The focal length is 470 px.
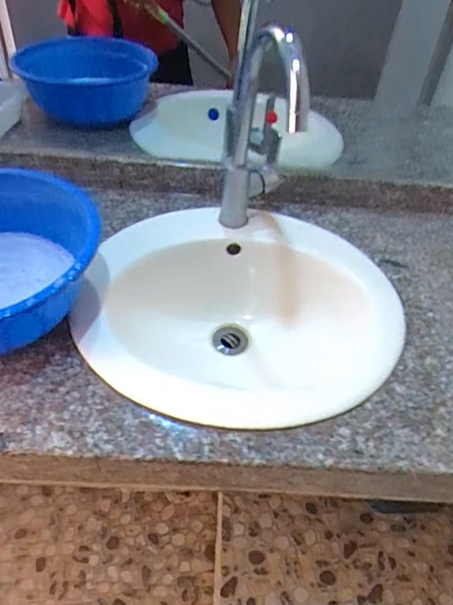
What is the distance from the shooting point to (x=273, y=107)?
2.773 feet

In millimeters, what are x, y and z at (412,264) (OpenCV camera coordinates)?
(313, -64, 795)

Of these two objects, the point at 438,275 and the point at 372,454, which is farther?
the point at 438,275

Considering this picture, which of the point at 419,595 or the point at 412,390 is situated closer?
the point at 412,390

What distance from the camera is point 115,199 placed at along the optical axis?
83.5cm

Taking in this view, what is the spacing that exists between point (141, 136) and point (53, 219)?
1.517 feet

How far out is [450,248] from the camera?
839 mm

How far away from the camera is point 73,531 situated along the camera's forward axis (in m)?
1.105

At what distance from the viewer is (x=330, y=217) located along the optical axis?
0.873 m

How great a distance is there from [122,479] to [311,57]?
1.118m

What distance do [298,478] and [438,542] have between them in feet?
2.104

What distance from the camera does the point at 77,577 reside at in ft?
3.436

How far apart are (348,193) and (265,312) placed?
0.282m

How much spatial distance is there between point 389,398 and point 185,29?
178.9 centimetres

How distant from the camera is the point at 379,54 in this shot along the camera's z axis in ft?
4.707

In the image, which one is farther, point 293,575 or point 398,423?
point 293,575

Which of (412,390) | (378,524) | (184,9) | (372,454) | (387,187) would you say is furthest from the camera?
(184,9)

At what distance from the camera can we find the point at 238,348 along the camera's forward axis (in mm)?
818

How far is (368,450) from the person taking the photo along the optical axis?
549 mm

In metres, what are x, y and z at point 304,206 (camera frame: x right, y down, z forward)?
(0.147, -0.183, 0.899)

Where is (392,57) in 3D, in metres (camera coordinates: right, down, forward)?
(0.520, -0.766, 1.482)

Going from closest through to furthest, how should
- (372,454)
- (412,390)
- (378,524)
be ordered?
(372,454), (412,390), (378,524)

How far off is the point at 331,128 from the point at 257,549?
35.60 inches
